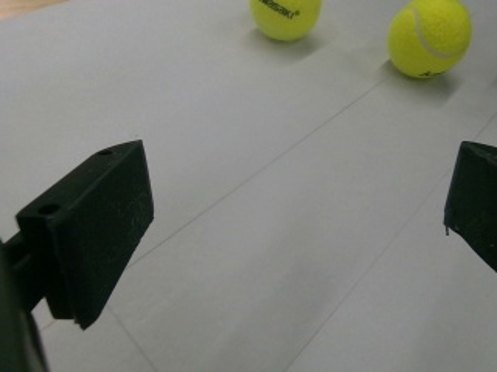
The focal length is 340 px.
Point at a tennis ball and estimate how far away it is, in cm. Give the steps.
Pixel: (429, 31)
Opposite edges: (387, 38), (469, 38)
Size in the image = 469 - 387 = 82 px
Physical size ≈ 6.3 cm
Distance = focal length × physical size / size in the image = 340 × 6.3 / 82 = 26.1 cm
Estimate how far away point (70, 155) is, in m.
0.210
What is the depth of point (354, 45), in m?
0.337
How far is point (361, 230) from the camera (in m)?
0.197
